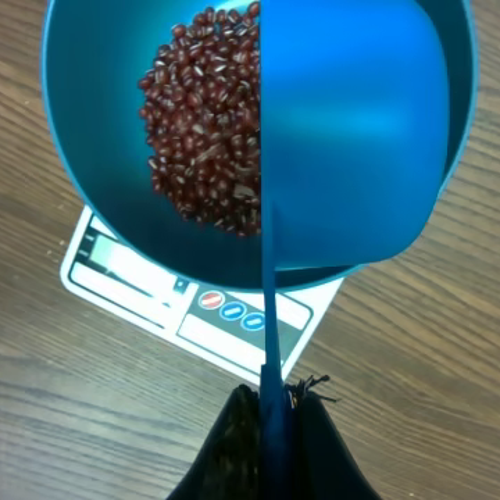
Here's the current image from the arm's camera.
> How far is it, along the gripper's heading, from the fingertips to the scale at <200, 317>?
about 6.2 inches
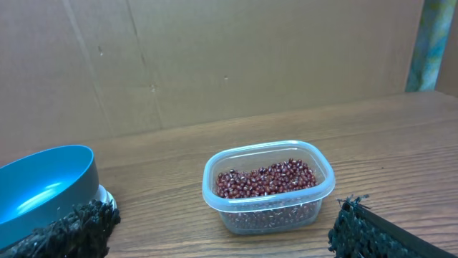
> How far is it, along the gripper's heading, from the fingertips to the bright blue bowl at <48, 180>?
about 9.1 inches
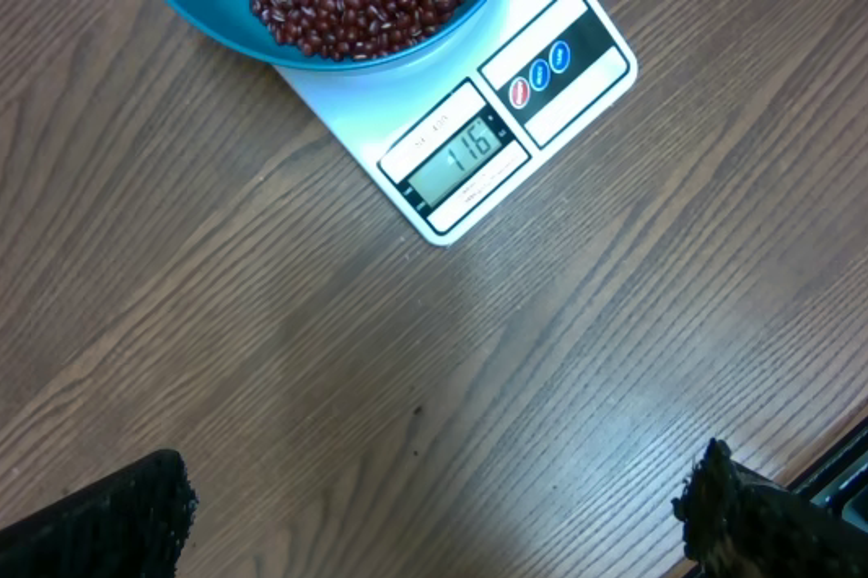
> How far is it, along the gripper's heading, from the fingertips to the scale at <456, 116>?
about 8.9 inches
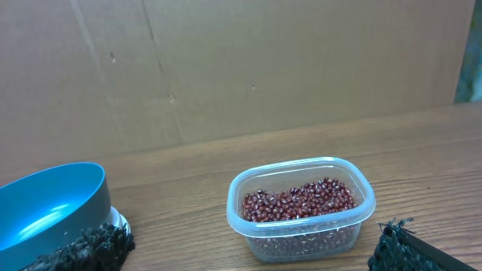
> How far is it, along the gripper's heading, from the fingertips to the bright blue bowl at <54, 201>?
about 9.1 inches
